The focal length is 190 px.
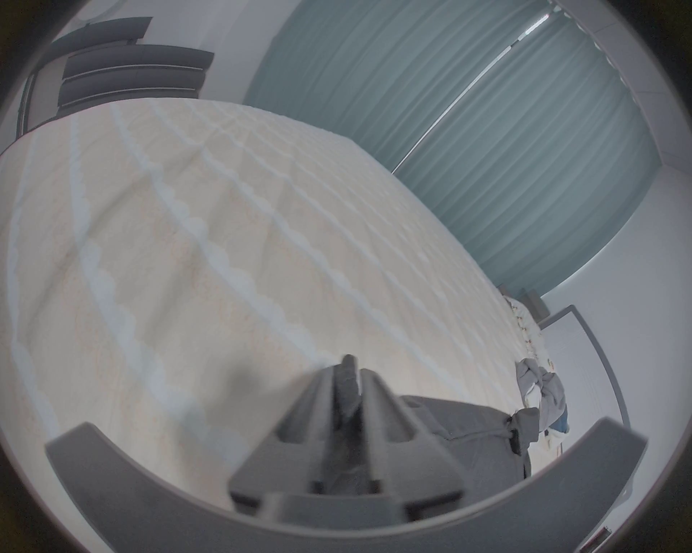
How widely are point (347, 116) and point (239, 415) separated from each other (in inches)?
64.74

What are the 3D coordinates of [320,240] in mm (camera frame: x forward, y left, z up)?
(197, 27, 39)

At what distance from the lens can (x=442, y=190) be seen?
118.1 cm

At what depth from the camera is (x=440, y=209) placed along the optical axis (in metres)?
1.25

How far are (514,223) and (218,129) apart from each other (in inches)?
66.89

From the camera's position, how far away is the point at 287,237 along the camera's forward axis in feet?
0.56

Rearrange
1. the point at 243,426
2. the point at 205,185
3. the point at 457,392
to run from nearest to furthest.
the point at 243,426 → the point at 205,185 → the point at 457,392

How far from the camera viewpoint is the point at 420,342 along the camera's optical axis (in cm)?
19.4

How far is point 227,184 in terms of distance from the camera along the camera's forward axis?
161 mm

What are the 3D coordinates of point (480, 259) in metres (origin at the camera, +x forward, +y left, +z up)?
(1.303, -1.086, 0.139)

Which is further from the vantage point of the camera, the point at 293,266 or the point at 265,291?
the point at 293,266

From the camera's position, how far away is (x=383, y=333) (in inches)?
6.66

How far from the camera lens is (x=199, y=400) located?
6.7 centimetres

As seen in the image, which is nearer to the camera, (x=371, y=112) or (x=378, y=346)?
(x=378, y=346)

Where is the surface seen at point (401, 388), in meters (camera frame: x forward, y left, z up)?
(0.142, -0.048, -0.097)

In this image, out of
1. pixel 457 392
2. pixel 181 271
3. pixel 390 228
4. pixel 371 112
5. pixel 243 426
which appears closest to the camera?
pixel 243 426

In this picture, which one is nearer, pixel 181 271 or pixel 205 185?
pixel 181 271

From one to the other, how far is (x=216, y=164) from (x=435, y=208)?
1.42m

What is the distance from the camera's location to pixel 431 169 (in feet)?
3.71

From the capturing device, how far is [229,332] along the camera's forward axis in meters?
0.10

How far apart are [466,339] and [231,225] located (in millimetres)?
364

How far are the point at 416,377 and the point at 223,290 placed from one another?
0.586 ft

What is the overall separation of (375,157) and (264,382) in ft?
4.91
